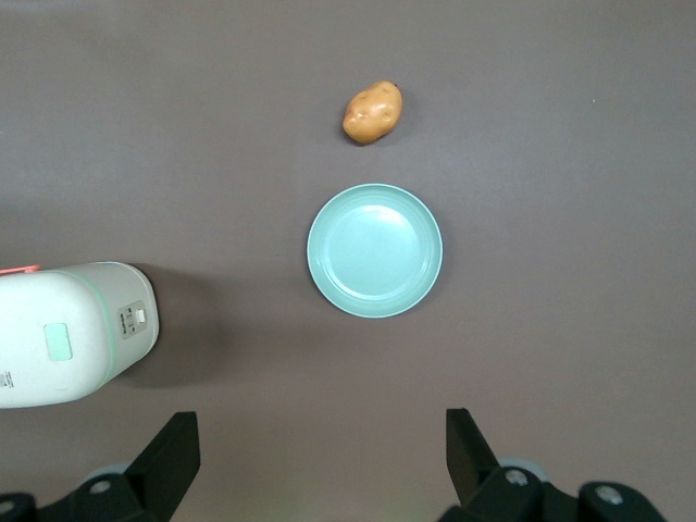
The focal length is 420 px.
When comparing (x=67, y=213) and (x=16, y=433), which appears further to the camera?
(x=16, y=433)

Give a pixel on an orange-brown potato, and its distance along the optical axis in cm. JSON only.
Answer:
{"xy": [373, 112], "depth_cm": 56.8}

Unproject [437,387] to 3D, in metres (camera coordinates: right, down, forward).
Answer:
(0.134, 0.199, 0.661)

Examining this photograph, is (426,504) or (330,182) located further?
(426,504)

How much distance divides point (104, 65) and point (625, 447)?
1.00 metres

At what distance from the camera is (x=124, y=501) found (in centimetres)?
8.9

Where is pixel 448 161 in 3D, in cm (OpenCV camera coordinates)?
(14.3, -15.0, 62.3)

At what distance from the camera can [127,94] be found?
0.63 m

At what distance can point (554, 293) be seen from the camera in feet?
2.10

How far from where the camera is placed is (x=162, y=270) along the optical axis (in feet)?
2.16

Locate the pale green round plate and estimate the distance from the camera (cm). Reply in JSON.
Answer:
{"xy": [375, 250], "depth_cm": 63.3}

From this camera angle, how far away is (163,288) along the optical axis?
26.00 inches

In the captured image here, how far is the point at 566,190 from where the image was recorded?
2.039 ft

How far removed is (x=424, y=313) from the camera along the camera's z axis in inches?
25.55

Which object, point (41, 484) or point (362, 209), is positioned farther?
point (41, 484)

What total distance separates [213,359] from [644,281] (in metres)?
0.68

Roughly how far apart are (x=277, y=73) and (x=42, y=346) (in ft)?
1.56

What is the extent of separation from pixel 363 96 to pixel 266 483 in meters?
0.62

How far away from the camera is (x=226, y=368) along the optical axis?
0.67m
